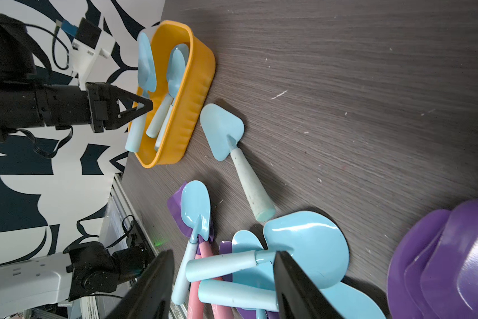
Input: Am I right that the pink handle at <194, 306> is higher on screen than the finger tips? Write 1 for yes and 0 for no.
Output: 0
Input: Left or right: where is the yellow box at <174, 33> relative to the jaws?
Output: left
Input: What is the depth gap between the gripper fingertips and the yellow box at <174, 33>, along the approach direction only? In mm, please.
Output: 348mm
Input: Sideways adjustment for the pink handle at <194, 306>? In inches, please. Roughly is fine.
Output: left 2in
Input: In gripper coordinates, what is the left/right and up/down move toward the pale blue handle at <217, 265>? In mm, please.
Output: left 14mm / down 142mm
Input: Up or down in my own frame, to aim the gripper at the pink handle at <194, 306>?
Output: down
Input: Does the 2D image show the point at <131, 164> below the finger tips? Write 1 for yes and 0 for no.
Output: 0
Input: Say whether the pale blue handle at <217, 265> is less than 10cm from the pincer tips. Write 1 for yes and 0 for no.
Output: 0
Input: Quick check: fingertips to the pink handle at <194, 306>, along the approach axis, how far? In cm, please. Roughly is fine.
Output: 10cm
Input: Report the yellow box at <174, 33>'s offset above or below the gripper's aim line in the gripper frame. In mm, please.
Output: up 116mm
